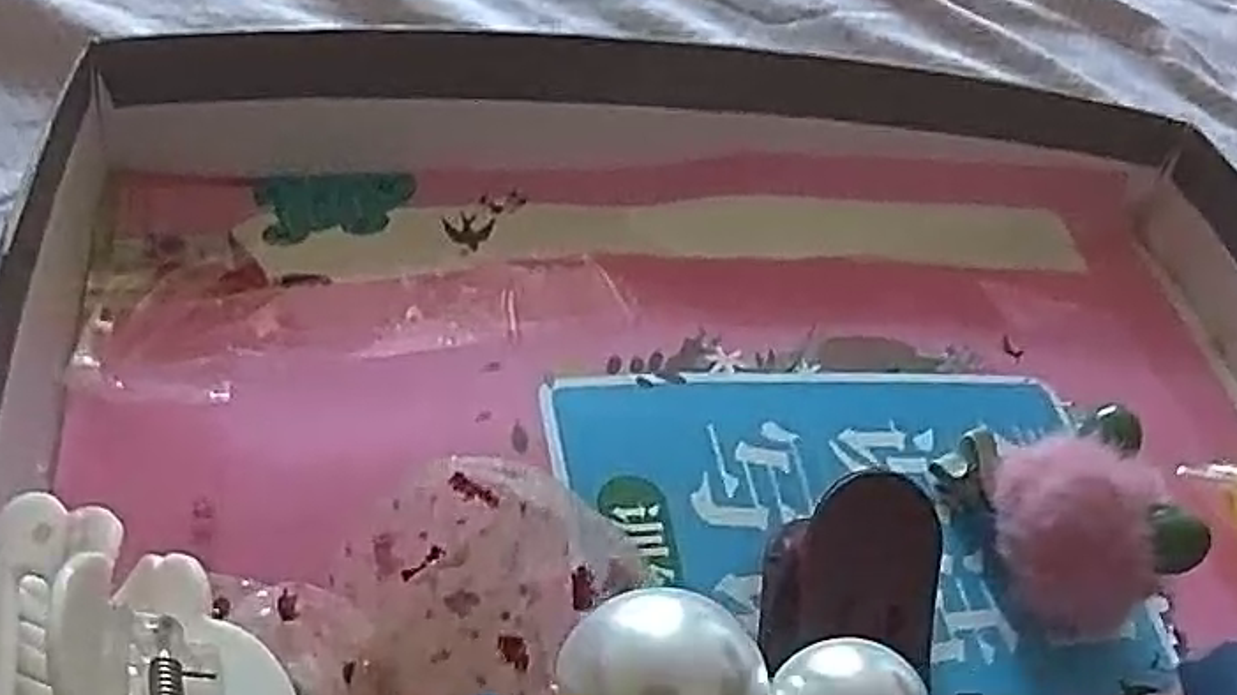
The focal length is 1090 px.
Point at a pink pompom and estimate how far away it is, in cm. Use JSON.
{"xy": [1079, 500], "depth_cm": 19.1}
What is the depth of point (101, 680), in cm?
11.4
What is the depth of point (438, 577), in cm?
13.3
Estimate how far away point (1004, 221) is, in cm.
29.2
